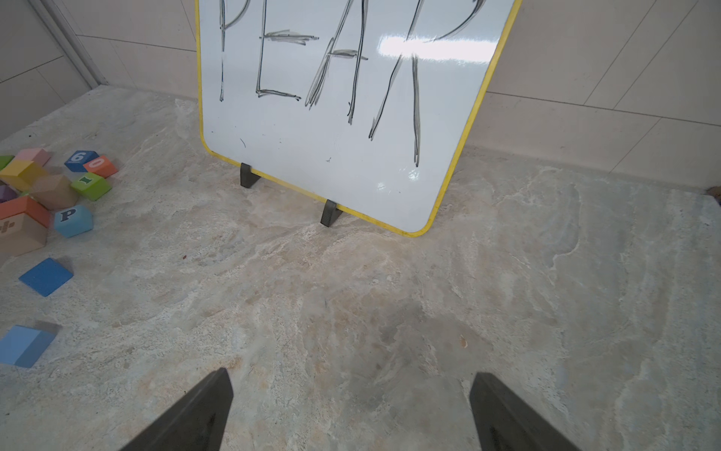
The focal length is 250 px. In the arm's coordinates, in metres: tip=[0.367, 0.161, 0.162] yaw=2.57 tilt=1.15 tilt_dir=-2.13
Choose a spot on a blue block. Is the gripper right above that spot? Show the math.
Blue block: at (49, 274)
Where the gripper would land: (352, 428)
Error right in the picture ≈ -0.337 m
Error up in the picture ≈ 0.125 m
Picture right, in the arm's axes = (cos(yaw), sin(yaw)) = (cos(2.57), sin(2.57)) = (-0.841, 0.541)
Picture up, in the arm's axes = (-sin(yaw), cos(yaw)) = (-0.541, -0.841)
Move = error right * picture right + error up * picture up = -0.337 * (-0.841, 0.541) + 0.125 * (-0.541, -0.841) = (0.216, -0.287) m
Goal = tip + move = (0.367, 0.161) + (0.216, -0.287) = (0.583, -0.126) m
Length of the move = sqrt(0.216^2 + (-0.287)^2) = 0.359 m
Lined up (within 0.02 m)? 0.359 >= 0.02, so no
